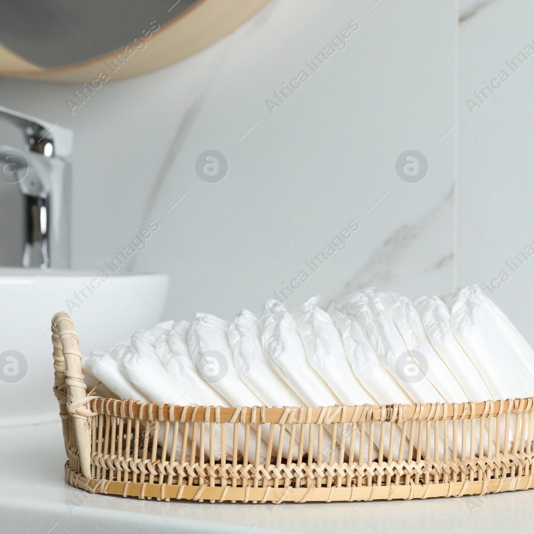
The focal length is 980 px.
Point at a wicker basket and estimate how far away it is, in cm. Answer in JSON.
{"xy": [340, 466], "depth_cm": 70.7}
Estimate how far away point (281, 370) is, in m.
0.711
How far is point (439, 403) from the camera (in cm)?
70.6
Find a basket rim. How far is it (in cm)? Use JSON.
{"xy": [340, 412], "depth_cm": 69.1}
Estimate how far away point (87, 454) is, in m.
0.730
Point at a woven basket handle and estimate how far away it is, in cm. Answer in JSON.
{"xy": [72, 384], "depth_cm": 72.0}
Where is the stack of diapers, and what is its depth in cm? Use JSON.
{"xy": [329, 369], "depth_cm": 70.7}
